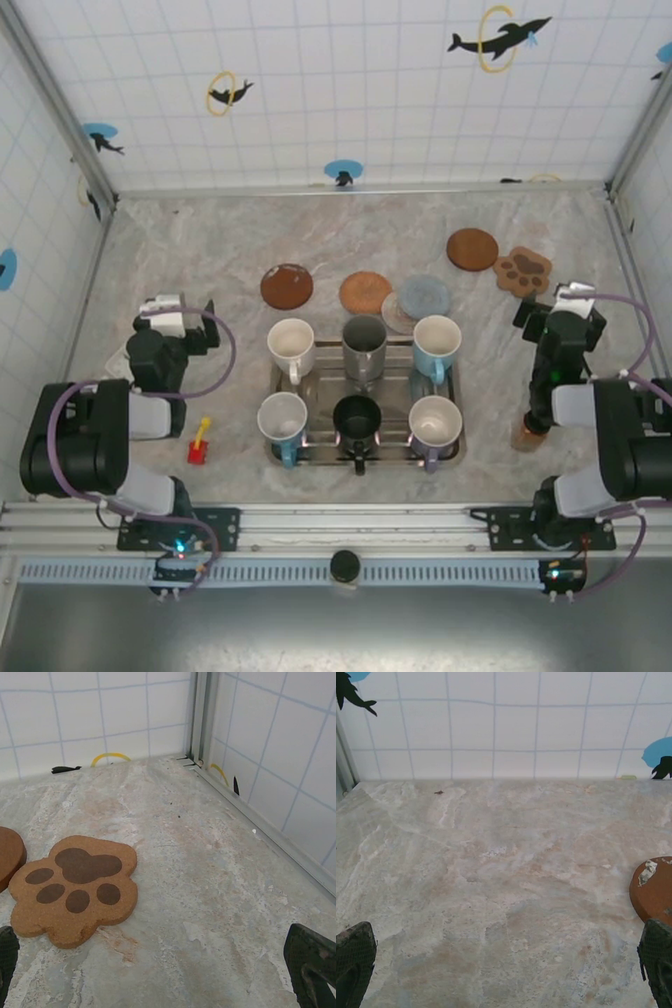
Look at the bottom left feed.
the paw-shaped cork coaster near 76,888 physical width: 11.1 cm
